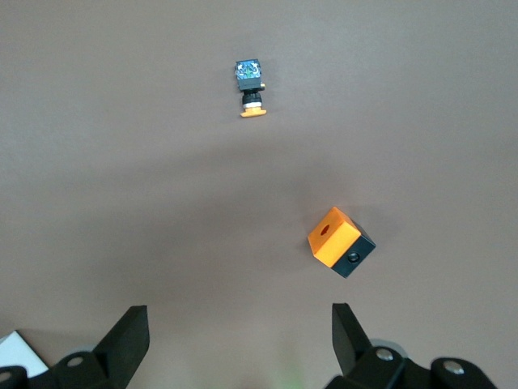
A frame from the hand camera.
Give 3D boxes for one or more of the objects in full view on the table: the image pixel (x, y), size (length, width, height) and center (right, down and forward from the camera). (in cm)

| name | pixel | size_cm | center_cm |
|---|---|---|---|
| orange and black block | [338, 242] | [7.6, 7.0, 7.6] | [12.9, 6.9, 50.3] |

